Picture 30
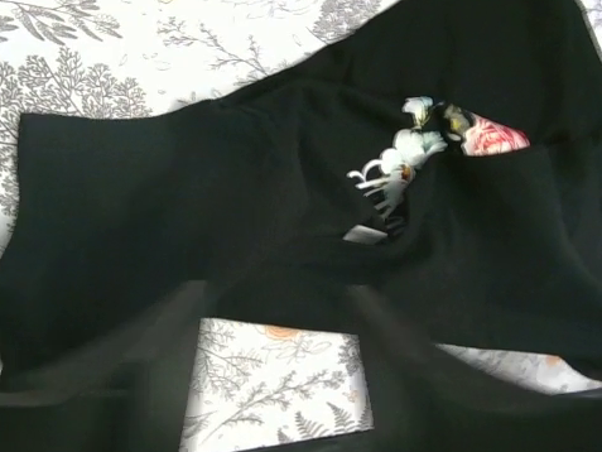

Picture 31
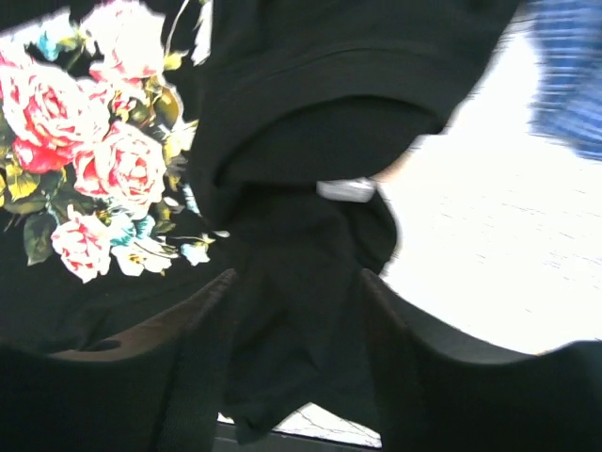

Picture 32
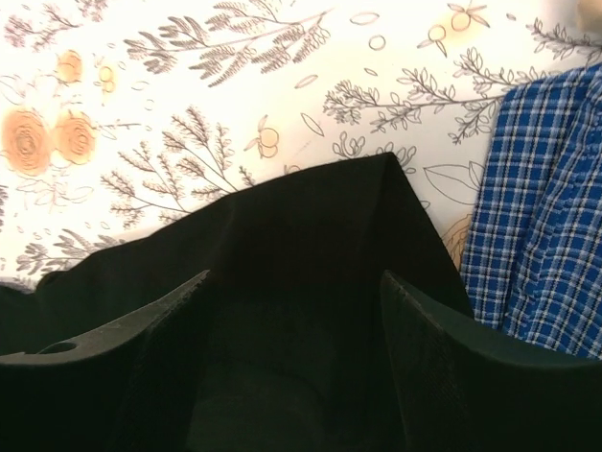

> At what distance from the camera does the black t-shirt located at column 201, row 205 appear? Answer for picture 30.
~28.6 cm
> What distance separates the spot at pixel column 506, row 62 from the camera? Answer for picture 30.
~41.1 cm
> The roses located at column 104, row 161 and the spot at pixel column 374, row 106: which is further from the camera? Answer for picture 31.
the roses located at column 104, row 161
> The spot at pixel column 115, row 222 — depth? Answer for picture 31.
~28.2 cm
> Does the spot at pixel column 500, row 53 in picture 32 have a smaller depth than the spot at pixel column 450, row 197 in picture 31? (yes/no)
yes
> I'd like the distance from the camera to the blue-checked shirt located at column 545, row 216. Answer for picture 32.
~12.8 cm
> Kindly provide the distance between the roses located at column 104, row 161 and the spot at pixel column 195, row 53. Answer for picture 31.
~10.3 cm
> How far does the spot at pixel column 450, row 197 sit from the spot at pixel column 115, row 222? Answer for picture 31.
~24.6 cm
